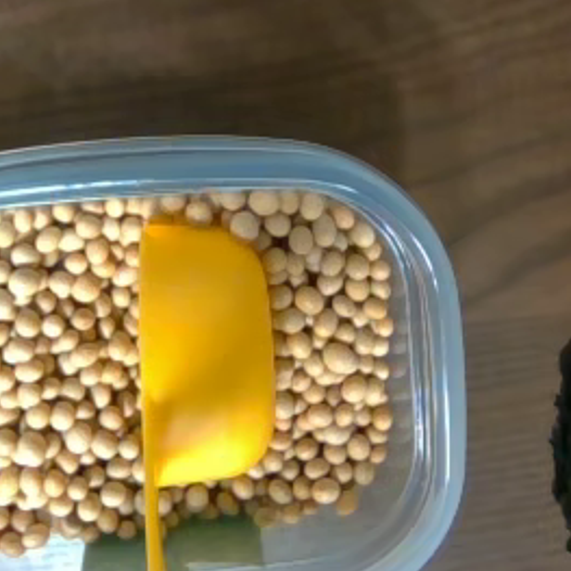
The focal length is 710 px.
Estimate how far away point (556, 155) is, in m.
0.228
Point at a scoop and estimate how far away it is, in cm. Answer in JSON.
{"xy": [205, 307], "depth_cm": 16.6}
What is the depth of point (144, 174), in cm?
16.3
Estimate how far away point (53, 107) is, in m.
0.229
